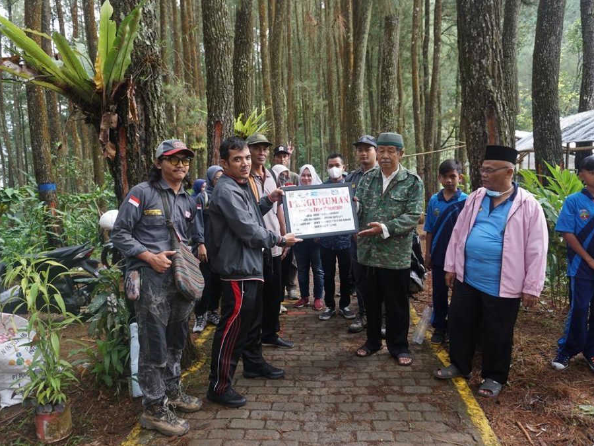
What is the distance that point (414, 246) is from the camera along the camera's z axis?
498 cm

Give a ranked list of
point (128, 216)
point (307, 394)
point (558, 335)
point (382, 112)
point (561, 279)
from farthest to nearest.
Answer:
point (382, 112) → point (561, 279) → point (558, 335) → point (307, 394) → point (128, 216)

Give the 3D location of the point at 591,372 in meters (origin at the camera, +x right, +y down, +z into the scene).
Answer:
(2.72, 1.38, 3.85)

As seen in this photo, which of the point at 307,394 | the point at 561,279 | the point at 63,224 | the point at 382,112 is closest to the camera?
the point at 307,394

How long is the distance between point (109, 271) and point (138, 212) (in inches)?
47.6

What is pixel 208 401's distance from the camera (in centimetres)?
354

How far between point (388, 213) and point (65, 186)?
13.6 meters

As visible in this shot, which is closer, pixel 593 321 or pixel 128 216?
pixel 128 216

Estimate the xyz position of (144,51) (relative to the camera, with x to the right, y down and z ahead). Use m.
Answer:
(-1.42, -1.59, 3.83)

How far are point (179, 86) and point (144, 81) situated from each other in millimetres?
4946

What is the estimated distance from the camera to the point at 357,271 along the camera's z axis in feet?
15.1

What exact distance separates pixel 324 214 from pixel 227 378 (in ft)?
5.95

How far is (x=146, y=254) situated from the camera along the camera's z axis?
9.66 feet

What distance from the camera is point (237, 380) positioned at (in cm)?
393

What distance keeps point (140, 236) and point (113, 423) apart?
59.1 inches

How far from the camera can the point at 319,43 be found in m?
23.6

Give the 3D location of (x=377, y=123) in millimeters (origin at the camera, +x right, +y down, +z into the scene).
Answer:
(3899, -4816, 20204)

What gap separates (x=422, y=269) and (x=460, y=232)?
119cm

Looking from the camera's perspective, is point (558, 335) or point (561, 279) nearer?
point (558, 335)

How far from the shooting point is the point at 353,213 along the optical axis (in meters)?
4.32

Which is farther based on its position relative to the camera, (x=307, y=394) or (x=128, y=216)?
(x=307, y=394)

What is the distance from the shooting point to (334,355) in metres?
4.43

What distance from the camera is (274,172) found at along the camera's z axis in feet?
17.8
